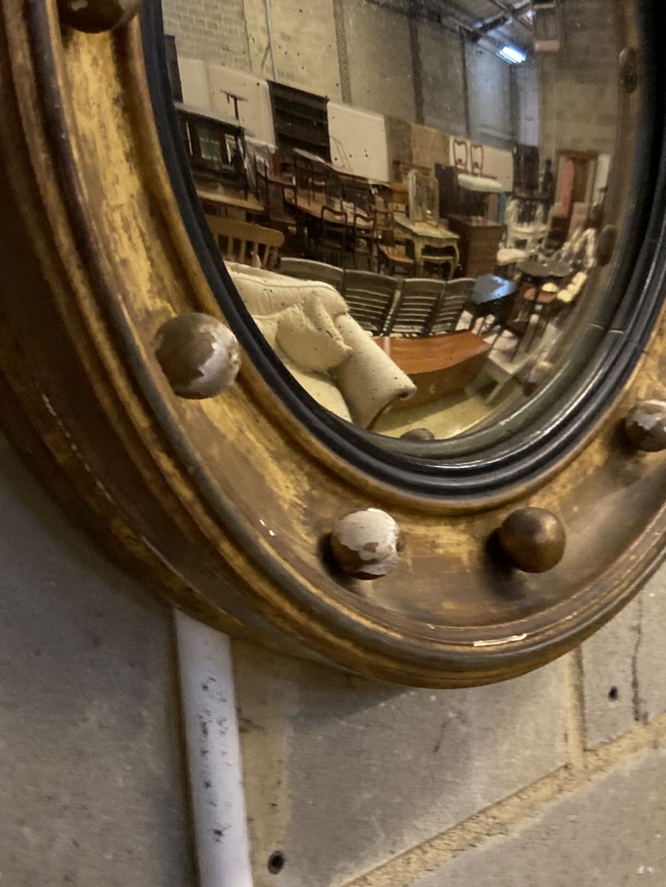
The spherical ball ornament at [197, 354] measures 3.5 centimetres across.
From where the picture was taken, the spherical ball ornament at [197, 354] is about 40.6 centimetres away.
